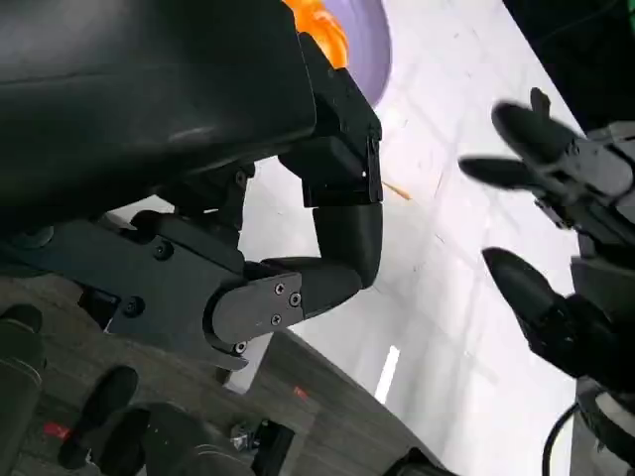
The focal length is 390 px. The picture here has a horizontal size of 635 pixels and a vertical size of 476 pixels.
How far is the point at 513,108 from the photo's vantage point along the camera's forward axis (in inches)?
6.78

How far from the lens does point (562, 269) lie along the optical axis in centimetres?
53.5

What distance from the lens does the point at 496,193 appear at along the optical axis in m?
0.46

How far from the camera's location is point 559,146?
16.8cm

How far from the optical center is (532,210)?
50.7 centimetres

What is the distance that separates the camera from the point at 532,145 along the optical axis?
0.17 meters

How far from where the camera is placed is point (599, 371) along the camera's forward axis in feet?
0.63

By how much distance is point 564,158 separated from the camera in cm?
16.8

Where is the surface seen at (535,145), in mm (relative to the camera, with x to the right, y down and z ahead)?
(93, -42, 170)

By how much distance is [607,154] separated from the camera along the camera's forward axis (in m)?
0.17
